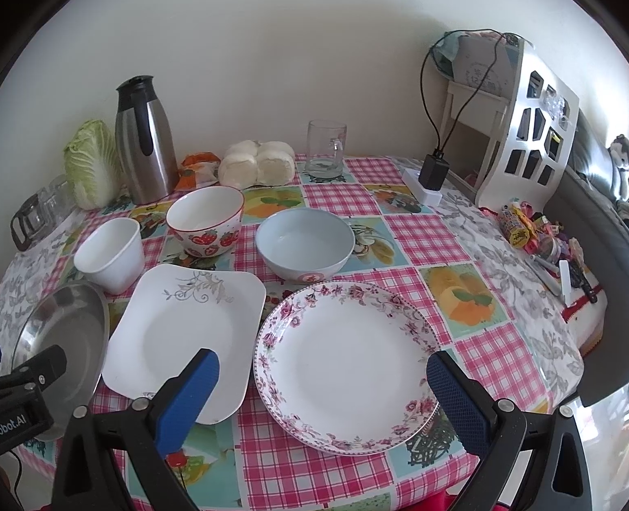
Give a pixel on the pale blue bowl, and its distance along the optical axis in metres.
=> (306, 243), 0.32 metres
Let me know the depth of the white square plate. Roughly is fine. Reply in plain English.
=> The distance between the lens and the white square plate is 0.24 metres.
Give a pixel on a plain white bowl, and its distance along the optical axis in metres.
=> (111, 251), 0.31 metres
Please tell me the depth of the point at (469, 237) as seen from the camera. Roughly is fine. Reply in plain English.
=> Looking through the camera, the point at (469, 237) is about 0.41 metres away.
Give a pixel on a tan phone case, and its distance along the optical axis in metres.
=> I don't see the tan phone case anywhere in the frame.
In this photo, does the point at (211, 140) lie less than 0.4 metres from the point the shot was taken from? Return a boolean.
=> false
